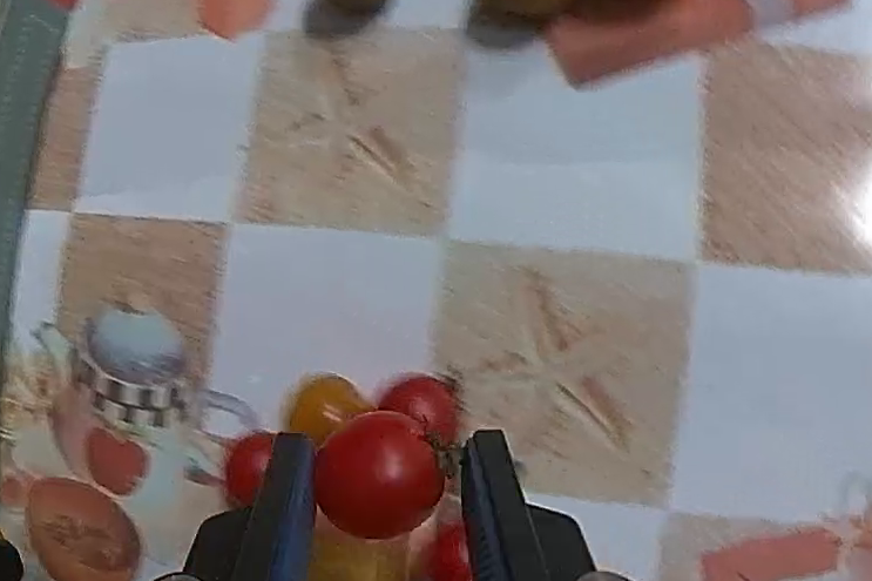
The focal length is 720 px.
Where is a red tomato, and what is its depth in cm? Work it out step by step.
Position in the image: (379, 471)
Edges: (339, 427), (411, 528)
Span in the image = √((411 − 339)² + (528 − 427)²) = 124 px
Physical span ≈ 2.1 cm
Depth = focal length × physical span / span in the image = 720 × 2.1 / 124 = 12.2 cm
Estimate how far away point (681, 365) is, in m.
0.169
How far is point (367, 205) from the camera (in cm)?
20.2
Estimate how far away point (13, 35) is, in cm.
22.4
